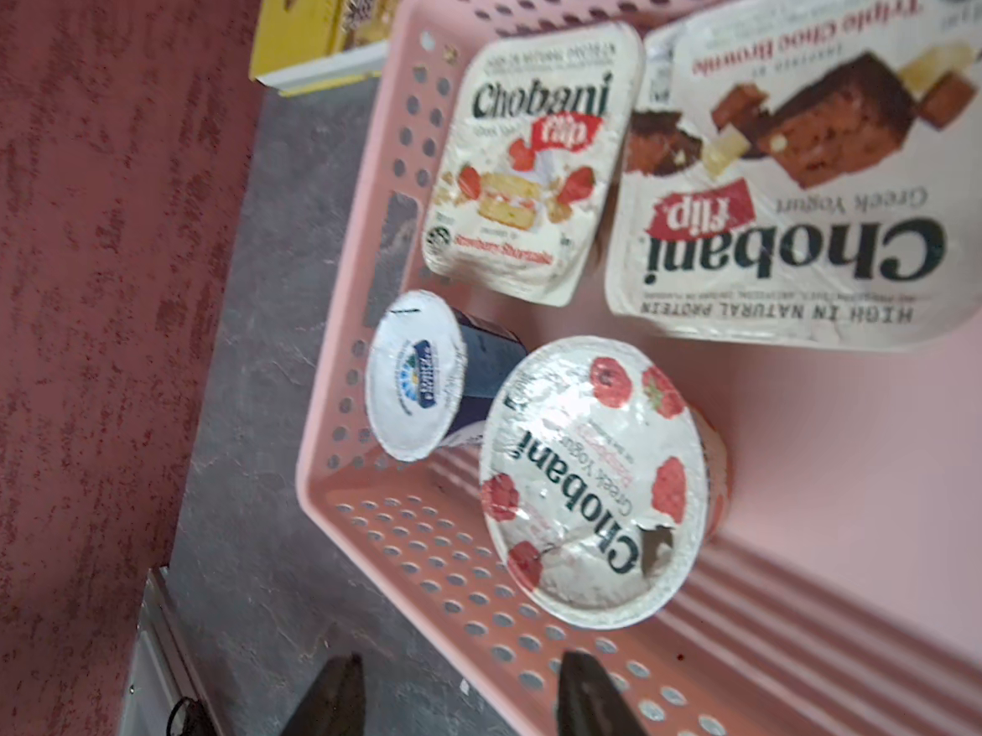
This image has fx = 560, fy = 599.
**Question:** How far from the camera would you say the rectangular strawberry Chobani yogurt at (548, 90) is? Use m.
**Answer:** Depth: 0.250 meters.

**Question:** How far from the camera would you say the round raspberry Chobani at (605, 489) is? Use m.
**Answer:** Depth: 0.205 meters.

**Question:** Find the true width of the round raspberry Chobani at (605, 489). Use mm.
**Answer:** 91 millimeters

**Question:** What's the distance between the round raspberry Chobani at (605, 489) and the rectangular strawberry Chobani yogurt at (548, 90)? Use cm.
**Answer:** Around 16.2 centimeters.

